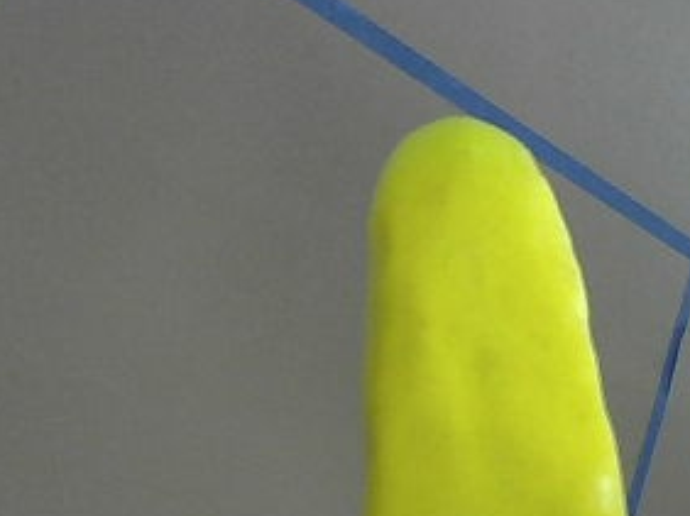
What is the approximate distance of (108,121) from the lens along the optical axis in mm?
373

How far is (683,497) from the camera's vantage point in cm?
60.3

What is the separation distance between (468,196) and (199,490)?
0.851 ft

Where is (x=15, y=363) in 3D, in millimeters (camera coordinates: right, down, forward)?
(-102, 33, 361)

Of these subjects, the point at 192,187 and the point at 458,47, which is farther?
the point at 458,47

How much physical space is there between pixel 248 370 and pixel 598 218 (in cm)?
20.4

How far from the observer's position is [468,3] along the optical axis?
0.469 meters

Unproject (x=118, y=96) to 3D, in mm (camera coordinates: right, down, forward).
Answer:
(-73, -52, 374)

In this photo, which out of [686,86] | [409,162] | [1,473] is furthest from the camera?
[686,86]

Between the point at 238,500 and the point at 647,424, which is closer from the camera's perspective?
the point at 238,500

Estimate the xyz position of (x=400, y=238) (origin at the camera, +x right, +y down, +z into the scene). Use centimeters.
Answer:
(0.9, -0.3, 17.6)

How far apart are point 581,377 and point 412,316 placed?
0.026 m

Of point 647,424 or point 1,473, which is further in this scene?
point 647,424

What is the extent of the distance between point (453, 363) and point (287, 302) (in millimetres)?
270

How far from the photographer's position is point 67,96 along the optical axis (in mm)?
364

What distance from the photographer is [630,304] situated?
0.558 m

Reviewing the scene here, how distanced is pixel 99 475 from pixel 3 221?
0.298 ft

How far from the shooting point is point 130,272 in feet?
1.257

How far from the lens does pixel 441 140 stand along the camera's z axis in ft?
0.610

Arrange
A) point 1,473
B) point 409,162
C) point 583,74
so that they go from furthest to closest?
point 583,74, point 1,473, point 409,162

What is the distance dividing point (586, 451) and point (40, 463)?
0.255 m

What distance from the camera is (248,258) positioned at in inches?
16.23

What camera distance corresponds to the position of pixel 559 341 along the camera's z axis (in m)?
0.162
